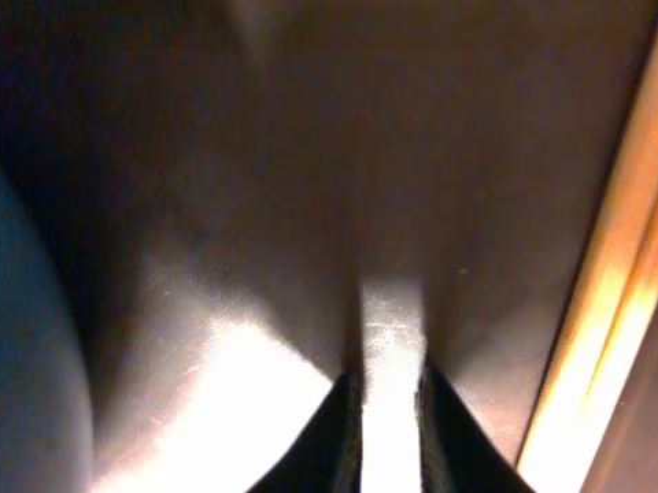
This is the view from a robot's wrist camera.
* **required TCP move to reach the bowl @ (3, 275) (cm):** left by 5.6; up by 3.9; back by 1.4
